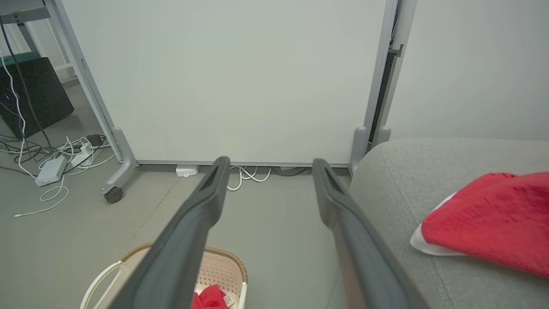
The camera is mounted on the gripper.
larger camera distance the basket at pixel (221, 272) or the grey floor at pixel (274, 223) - The grey floor.
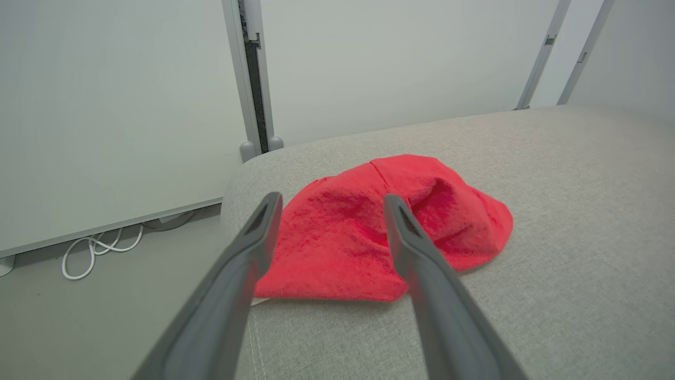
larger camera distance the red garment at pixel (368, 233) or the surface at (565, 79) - The surface at (565, 79).
